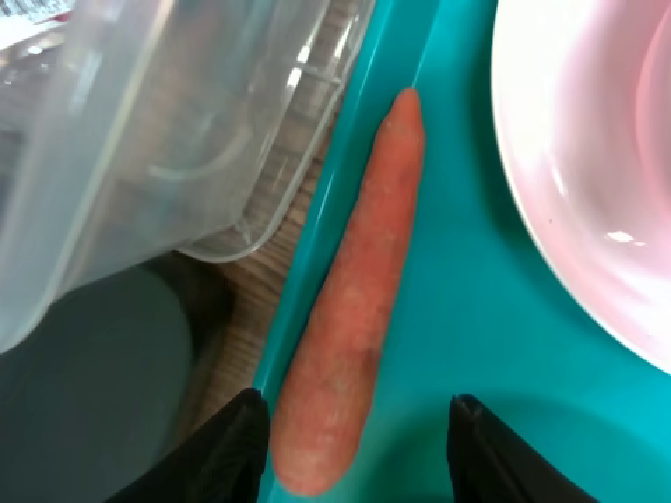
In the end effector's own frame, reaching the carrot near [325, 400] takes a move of 0.9 cm left, 2.5 cm down and 2.9 cm forward.
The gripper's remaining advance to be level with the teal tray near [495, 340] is 5.1 cm.
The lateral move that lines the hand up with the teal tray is 4.6 cm right.
